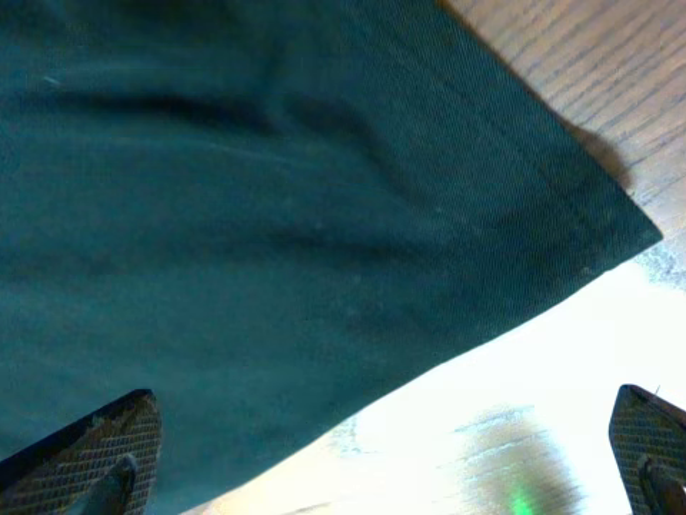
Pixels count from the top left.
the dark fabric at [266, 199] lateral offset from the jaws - left 0.043m
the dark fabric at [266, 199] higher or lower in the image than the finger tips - higher
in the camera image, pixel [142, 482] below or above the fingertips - below
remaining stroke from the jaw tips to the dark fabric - 0.091m
